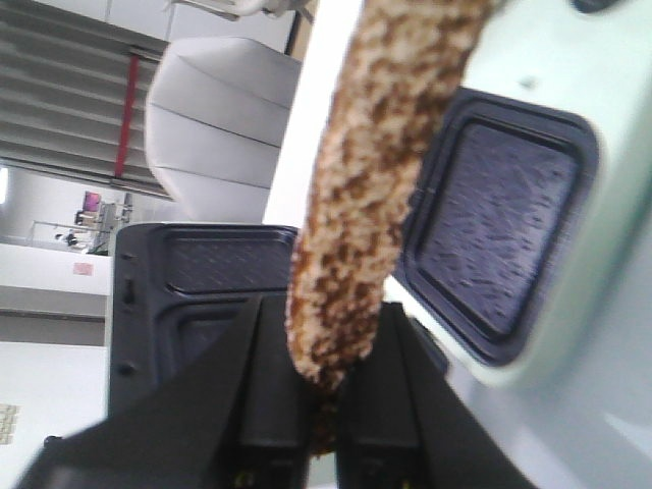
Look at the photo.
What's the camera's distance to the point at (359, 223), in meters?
Around 0.075 m.

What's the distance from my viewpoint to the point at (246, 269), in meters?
The depth is 0.364 m.

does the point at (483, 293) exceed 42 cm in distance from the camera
No

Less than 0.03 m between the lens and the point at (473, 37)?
No

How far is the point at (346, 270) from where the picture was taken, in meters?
The camera is 0.079 m from the point at (346, 270).

